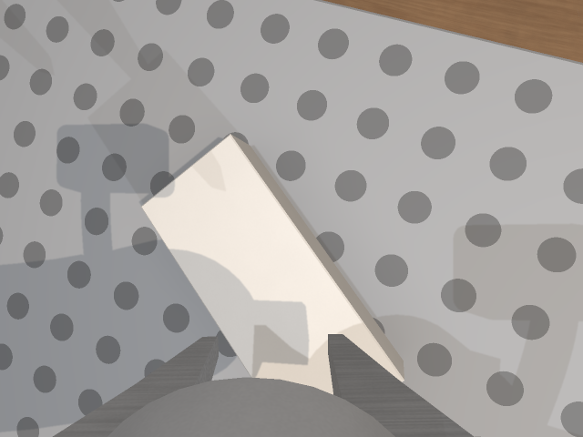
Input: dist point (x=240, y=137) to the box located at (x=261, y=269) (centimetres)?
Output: I get 8.6 centimetres.
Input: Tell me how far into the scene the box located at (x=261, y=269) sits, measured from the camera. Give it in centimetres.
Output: Looks like 22.4 centimetres.
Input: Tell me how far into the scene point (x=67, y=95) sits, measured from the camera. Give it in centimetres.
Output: Looks like 29.4 centimetres.
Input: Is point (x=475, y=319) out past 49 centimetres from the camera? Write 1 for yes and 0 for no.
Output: 0
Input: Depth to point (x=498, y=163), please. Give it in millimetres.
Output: I'd say 232 millimetres.
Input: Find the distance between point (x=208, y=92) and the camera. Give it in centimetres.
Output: Close to 27.1 centimetres.
